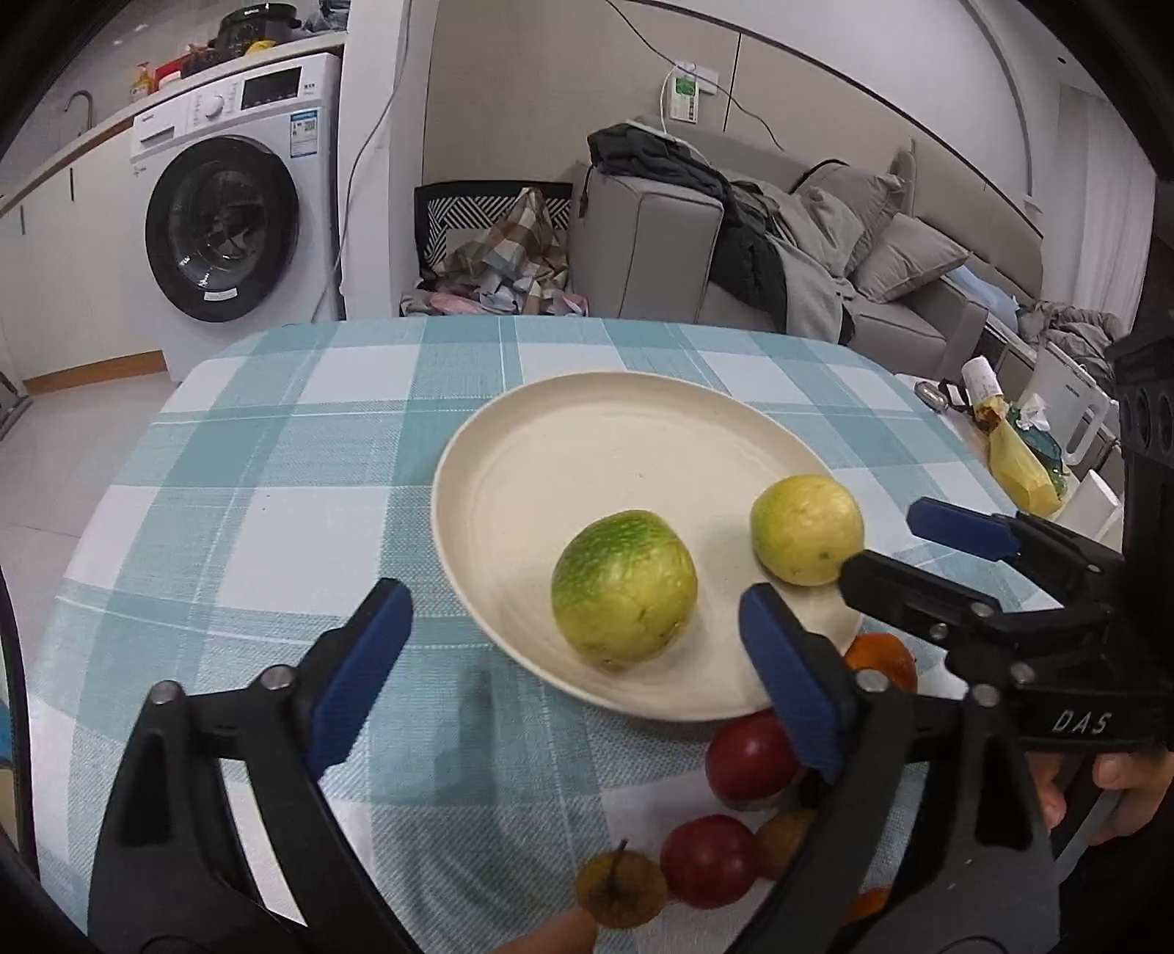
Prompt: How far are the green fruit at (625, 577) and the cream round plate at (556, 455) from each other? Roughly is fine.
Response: Estimated: 4 inches.

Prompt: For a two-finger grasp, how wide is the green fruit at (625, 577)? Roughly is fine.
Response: Roughly 2 inches.

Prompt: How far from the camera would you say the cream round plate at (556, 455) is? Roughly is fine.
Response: 9 inches from the camera.

